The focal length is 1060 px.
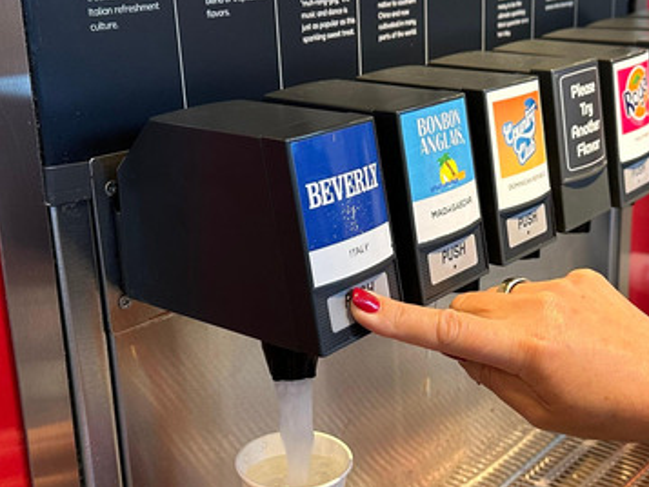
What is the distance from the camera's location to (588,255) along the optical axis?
135 centimetres

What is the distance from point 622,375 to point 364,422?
348 millimetres

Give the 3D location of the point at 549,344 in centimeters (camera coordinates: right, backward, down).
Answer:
(16, -75, 7)

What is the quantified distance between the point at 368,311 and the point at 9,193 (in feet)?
0.81

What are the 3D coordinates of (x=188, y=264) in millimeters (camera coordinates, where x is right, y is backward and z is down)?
(-93, -728, 14)

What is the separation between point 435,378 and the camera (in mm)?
1143

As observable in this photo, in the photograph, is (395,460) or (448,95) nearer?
(448,95)

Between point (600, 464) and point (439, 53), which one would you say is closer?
point (439, 53)

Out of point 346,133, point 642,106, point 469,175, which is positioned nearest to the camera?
point 346,133

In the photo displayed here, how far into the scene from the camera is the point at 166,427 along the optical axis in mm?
859

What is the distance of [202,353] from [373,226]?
24 cm

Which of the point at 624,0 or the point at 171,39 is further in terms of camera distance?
the point at 624,0

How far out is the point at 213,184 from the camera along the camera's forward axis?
0.69m

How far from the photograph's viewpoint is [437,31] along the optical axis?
1037 mm

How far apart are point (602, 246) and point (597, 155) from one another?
1.48 ft

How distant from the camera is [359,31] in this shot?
95cm

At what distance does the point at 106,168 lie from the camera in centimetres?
76

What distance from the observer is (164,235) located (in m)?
0.74

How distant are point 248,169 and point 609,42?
0.56m

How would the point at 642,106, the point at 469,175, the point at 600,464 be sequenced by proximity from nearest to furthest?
the point at 469,175
the point at 642,106
the point at 600,464

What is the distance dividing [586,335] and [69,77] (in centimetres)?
41

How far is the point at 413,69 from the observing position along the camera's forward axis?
92cm

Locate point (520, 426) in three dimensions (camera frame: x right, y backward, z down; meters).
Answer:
(0.24, -1.28, 0.22)
